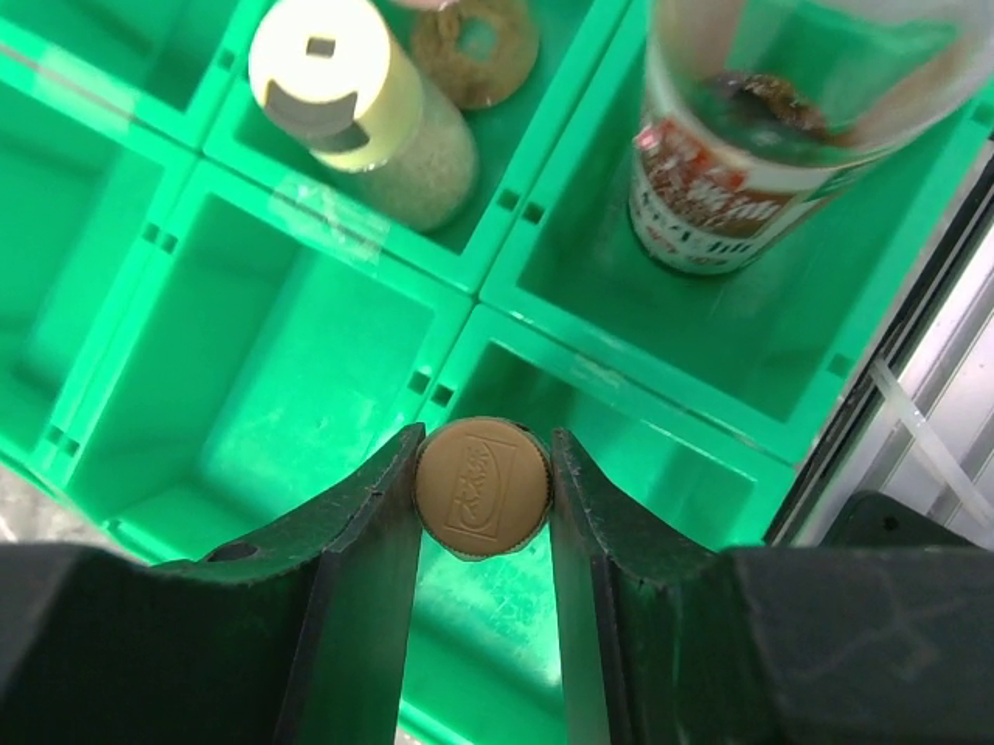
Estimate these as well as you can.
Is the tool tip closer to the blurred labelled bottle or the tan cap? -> The tan cap.
